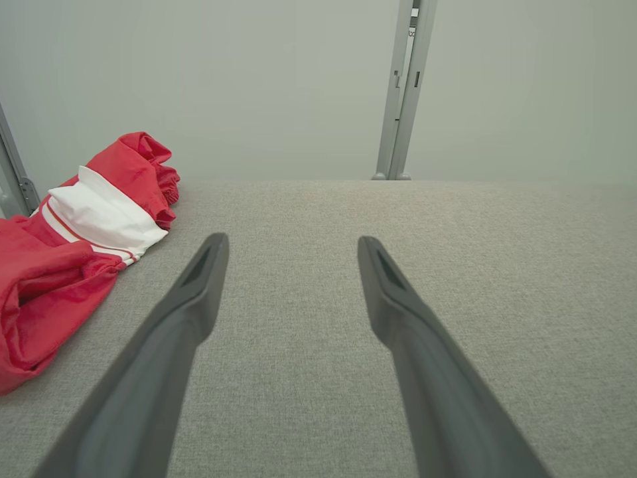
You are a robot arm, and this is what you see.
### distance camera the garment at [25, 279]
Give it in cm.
19.9 cm.

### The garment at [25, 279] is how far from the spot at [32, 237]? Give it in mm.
127 mm.

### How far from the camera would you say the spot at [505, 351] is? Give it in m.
0.257 m.

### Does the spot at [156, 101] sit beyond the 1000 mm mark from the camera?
No.

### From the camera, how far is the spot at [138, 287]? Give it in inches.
11.0 in.

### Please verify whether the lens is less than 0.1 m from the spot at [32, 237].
No.

